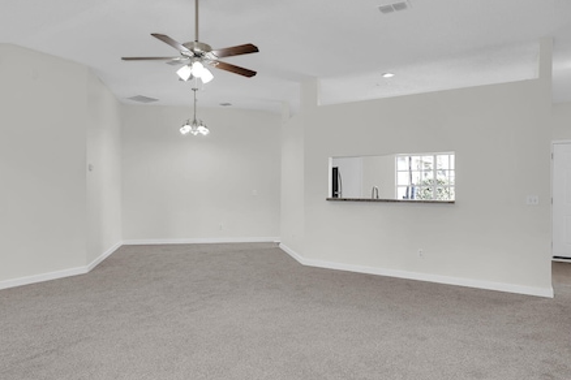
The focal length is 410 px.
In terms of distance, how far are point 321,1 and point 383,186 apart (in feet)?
10.4

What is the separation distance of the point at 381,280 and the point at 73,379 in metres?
3.79

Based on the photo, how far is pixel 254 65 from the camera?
558 centimetres

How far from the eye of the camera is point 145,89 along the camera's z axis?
22.6 feet

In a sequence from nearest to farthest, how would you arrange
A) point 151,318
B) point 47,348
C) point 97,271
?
point 47,348, point 151,318, point 97,271

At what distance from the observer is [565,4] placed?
3757 millimetres

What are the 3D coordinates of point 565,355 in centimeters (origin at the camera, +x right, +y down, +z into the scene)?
(201, 120, 301)

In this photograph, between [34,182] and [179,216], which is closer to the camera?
[34,182]

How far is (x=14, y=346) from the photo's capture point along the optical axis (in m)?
3.03

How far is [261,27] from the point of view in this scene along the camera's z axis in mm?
4261

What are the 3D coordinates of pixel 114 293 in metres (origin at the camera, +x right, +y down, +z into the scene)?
(-1.96, 1.18, 4.57)

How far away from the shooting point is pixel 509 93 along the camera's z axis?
4851 mm

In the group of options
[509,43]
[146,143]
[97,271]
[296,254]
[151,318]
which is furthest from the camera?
[146,143]

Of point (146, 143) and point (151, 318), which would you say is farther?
point (146, 143)

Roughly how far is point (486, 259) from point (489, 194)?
789mm

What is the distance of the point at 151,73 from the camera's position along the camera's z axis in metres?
5.92

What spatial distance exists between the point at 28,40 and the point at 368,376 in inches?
195

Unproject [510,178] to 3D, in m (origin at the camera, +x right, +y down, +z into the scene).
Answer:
(2.64, -0.13, 4.88)

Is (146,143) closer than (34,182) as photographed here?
No

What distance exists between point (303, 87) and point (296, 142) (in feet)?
3.11

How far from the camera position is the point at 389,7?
149 inches

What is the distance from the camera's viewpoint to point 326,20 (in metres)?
4.08

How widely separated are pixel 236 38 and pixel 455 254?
374 centimetres
